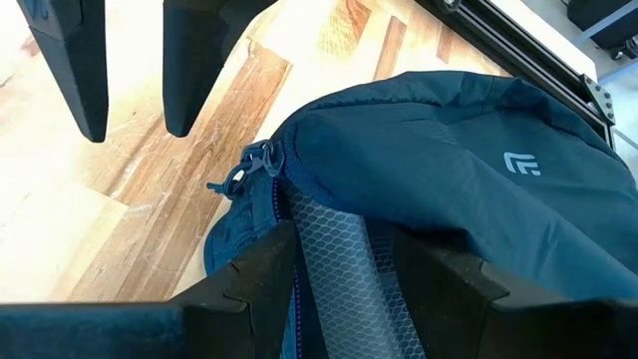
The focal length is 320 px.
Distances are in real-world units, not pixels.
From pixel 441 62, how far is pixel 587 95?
34.2 centimetres

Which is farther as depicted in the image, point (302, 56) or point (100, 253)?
point (302, 56)

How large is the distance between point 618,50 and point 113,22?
3.665 m

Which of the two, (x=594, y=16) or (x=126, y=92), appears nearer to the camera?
(x=126, y=92)

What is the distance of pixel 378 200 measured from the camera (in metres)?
0.099

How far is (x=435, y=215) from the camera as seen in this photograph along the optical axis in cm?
9.1

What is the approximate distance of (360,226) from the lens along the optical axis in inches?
4.39

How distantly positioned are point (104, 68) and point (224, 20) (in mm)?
45

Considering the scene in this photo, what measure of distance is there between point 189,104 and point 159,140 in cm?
8.3

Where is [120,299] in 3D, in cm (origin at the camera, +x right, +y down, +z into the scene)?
(-10.4, 6.2, 16.8)

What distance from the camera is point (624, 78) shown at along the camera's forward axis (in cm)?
243.8

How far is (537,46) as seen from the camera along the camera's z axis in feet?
1.654

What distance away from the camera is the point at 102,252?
0.560 ft

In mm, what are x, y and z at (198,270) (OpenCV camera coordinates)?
(-70, 52, 188)

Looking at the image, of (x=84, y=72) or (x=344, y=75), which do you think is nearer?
(x=84, y=72)

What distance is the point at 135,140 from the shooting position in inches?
7.75

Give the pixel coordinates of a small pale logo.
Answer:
[521, 164]

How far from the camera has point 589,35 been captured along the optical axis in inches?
102.27
